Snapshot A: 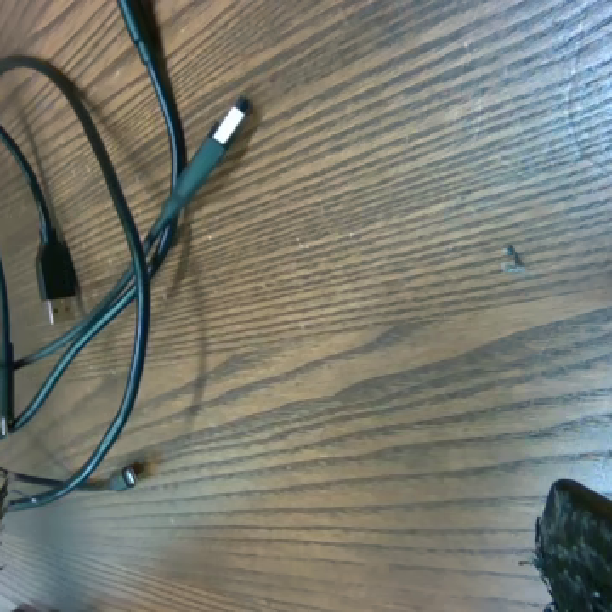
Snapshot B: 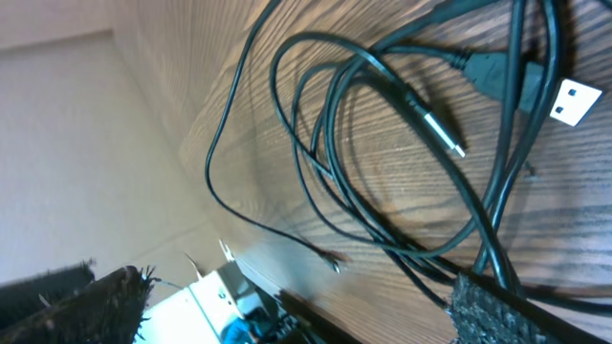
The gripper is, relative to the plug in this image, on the left.
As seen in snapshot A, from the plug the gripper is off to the right.
